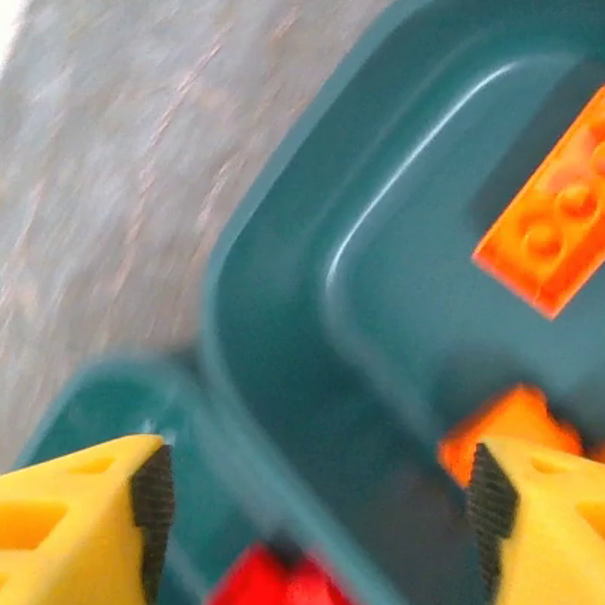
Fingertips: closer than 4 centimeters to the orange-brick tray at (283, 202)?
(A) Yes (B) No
B
